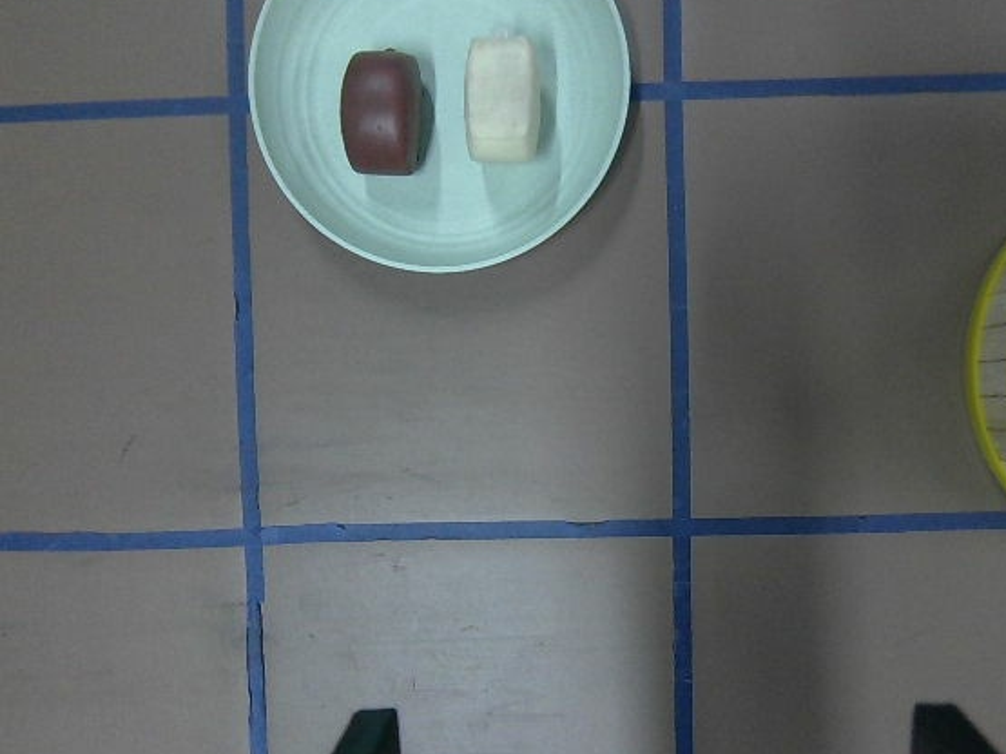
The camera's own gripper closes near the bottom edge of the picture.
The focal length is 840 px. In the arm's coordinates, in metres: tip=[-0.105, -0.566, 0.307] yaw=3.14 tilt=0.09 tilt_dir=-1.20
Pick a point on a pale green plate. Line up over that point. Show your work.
Pale green plate: at (461, 214)
Where the gripper would land: (625, 514)
Offset right in the image ~ -0.088 m
Offset up in the image ~ 0.167 m
Image right, in the arm's axes = (cos(yaw), sin(yaw)) = (cos(3.14), sin(3.14)) = (-1.000, 0.002)
Image up, in the arm's axes = (-sin(yaw), cos(yaw)) = (-0.002, -1.000)
Move = offset right * image right + offset up * image up = -0.088 * (-1.000, 0.002) + 0.167 * (-0.002, -1.000) = (0.088, -0.167) m
Goal = tip + move = (-0.105, -0.566) + (0.088, -0.167) = (-0.017, -0.733) m
Distance to move = sqrt(0.088**2 + (-0.167)**2) = 0.189 m
Already lined up (within 0.02 m)? 0.189 >= 0.02, so no
